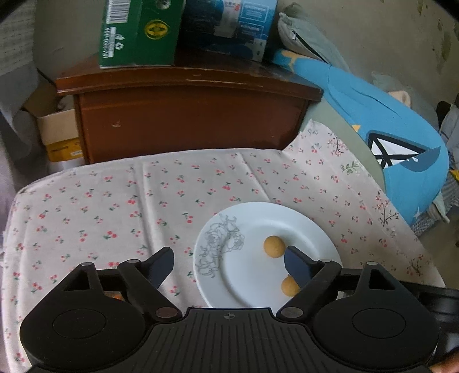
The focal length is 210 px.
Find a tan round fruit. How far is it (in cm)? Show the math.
Pixel: (273, 245)
Edges: (267, 237), (281, 256)
Size in the image = √((281 − 267)² + (256 − 237)²) = 24 px
Physical size ≈ 3.0 cm
Depth = focal length × physical size ÷ size in the image = 210 × 3.0 ÷ 24 = 26.2 cm
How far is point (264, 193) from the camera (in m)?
0.357
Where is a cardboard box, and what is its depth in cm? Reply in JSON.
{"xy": [139, 30], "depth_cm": 20.2}
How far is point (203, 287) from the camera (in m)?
0.210
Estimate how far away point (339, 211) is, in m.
0.362
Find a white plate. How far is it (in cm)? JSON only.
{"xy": [235, 273], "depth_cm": 24.1}
